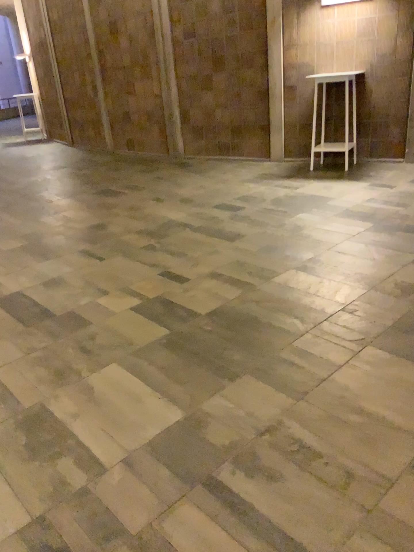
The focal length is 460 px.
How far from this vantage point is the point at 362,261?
335cm

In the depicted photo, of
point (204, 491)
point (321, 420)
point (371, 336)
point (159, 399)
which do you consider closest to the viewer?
point (204, 491)

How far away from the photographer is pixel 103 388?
2225mm

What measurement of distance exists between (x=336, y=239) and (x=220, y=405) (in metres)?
2.23

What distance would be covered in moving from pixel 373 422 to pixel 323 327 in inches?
30.2

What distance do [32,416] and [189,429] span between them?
74cm

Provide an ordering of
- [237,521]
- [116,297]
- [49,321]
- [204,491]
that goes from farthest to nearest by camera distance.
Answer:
1. [116,297]
2. [49,321]
3. [204,491]
4. [237,521]

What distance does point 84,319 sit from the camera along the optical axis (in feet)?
9.52

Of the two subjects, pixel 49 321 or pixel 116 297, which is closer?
pixel 49 321

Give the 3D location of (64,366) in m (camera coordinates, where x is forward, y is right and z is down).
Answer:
(2.43, -0.75, 0.51)

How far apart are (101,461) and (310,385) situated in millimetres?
968

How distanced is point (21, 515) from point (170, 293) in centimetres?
173

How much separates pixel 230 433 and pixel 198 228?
8.99 ft

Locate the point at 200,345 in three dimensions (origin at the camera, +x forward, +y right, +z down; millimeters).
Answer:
(2516, -30, 412)

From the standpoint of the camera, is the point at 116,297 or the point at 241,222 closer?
the point at 116,297

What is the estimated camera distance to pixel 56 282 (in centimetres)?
348

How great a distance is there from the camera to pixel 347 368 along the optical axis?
2.21 m

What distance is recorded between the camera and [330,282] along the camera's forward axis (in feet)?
10.1

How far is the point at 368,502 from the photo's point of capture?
1.53 meters

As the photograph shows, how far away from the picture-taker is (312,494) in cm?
158

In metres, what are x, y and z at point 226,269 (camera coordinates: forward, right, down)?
(3.43, 0.15, 0.00)

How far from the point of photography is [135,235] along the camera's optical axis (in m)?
4.36
